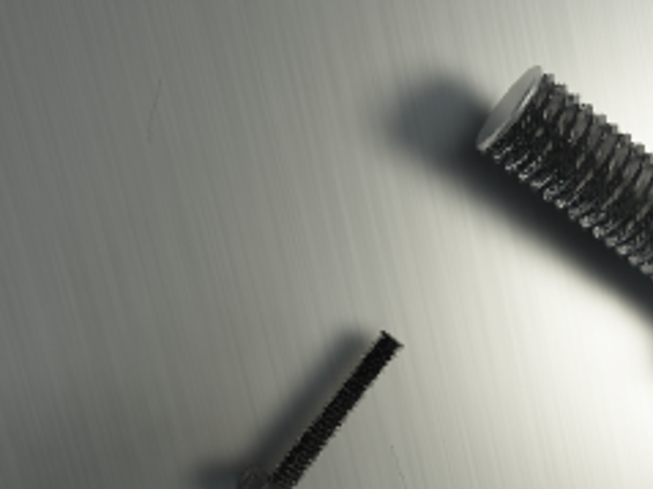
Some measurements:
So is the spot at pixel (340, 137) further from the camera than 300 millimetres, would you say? no
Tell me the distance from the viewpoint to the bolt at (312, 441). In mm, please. about 187 millimetres
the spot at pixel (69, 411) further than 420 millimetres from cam no
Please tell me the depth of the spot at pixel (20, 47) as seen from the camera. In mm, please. about 189 millimetres
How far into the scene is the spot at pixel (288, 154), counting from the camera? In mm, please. about 196 millimetres
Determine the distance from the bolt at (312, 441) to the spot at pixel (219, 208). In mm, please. about 50 millimetres
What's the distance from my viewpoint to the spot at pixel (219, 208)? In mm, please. about 194 millimetres
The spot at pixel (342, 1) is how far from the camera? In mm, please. about 197 millimetres
